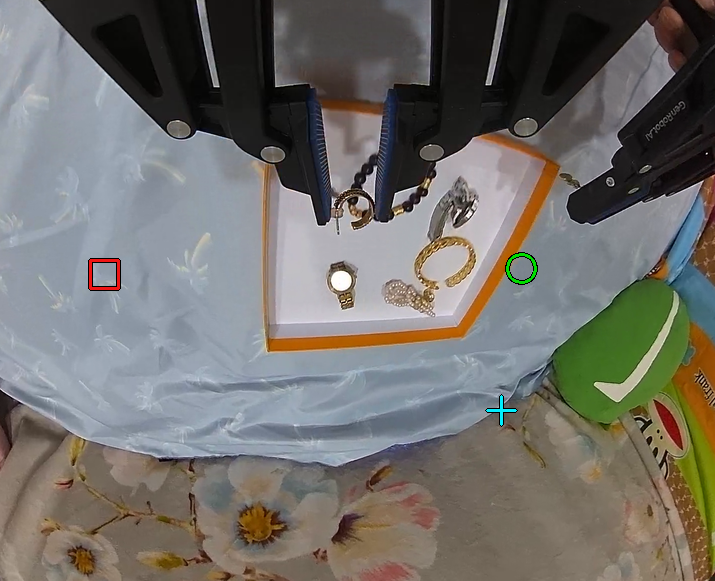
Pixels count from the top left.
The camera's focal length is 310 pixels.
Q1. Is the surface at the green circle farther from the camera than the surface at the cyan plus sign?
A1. No

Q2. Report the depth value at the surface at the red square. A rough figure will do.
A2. 7 in

